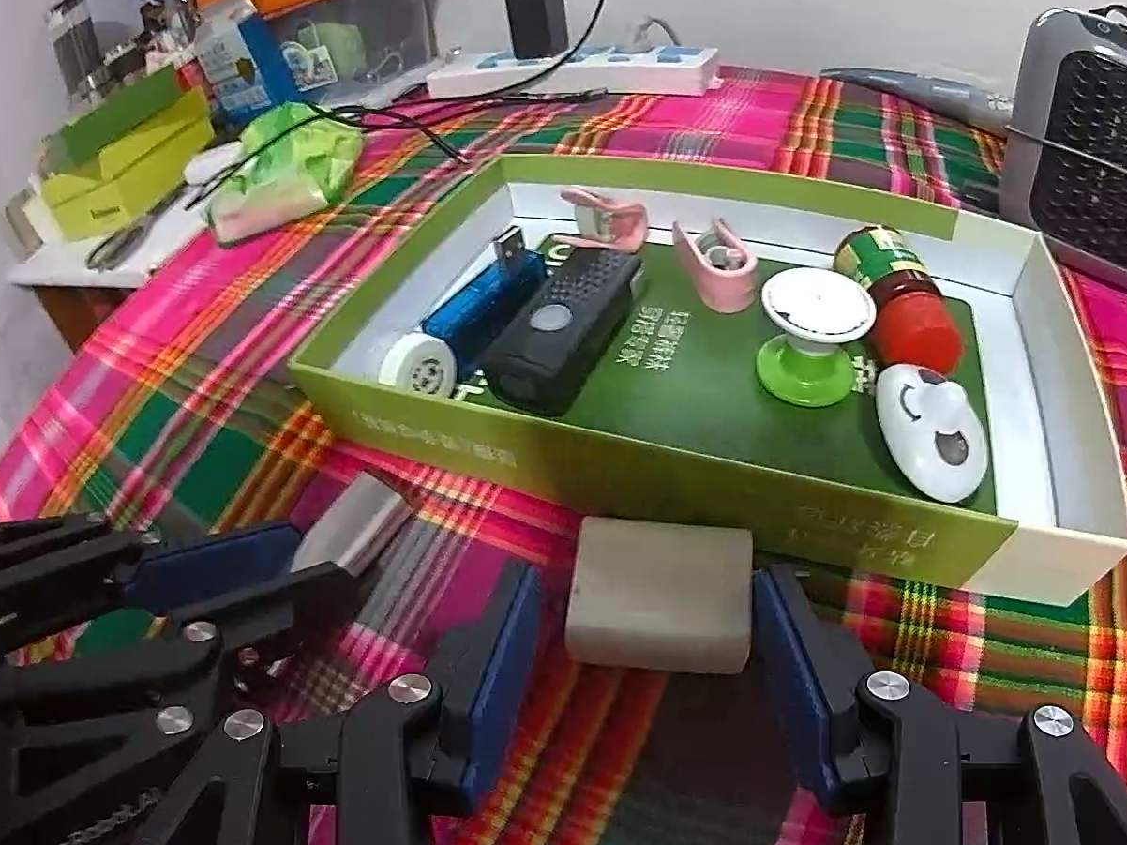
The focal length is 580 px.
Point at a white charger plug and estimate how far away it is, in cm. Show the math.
Pixel: (660, 596)
Edge pixels: (655, 671), (667, 524)
Apparent size = sqrt((667 - 655)^2 + (671 - 524)^2) = 147 px
Physical size ≈ 3.3 cm
Depth = focal length * physical size / apparent size = 580 * 3.3 / 147 = 13.0 cm
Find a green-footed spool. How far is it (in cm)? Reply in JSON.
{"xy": [805, 338], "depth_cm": 15.1}
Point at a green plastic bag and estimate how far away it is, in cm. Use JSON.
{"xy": [290, 169], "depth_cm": 27.4}
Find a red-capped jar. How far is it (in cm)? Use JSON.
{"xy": [904, 291], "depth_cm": 16.4}
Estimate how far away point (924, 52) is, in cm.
45.6
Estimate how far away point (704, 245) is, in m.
0.22
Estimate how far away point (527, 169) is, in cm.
23.9
